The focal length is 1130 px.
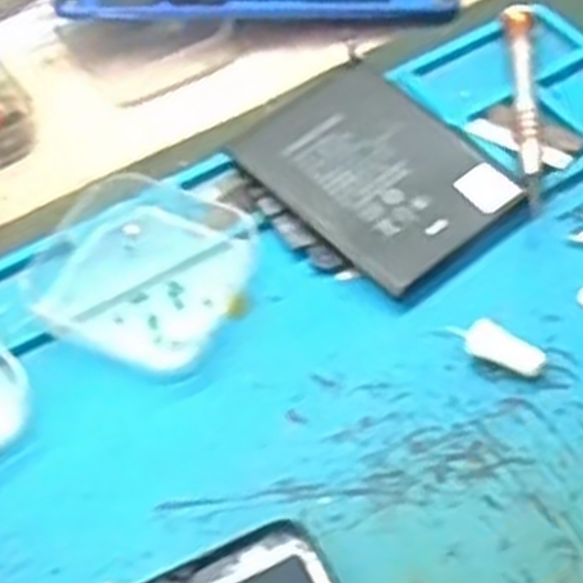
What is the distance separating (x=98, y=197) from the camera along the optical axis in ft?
1.264

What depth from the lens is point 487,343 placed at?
340 millimetres

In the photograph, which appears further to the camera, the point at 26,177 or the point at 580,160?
the point at 26,177

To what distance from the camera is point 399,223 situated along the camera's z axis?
1.228ft

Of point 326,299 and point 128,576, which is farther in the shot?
point 326,299

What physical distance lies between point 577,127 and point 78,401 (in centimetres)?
19.8

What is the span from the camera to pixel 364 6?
1.531 feet

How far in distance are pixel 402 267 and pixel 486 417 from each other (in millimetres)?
61

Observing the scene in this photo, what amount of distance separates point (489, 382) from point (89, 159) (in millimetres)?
188

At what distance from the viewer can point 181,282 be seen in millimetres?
377

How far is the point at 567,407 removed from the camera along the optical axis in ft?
1.075

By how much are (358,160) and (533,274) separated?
73 millimetres

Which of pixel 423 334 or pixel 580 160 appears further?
pixel 580 160

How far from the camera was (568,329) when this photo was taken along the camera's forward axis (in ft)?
1.136

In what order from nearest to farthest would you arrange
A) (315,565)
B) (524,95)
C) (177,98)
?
(315,565)
(524,95)
(177,98)

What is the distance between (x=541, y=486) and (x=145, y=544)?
112 mm

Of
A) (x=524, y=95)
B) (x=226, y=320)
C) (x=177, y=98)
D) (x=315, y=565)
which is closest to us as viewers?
(x=315, y=565)

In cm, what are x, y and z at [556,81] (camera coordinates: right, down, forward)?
(10.0, -7.9, 42.3)

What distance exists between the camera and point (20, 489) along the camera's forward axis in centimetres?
33.8

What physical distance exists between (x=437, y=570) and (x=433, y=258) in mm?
108

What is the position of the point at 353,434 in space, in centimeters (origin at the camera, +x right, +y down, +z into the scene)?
(1.8, 4.2, 33.3)

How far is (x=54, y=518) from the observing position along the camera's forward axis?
1.083ft

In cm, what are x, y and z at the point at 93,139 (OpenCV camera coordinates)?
(-7.6, -5.9, 45.0)
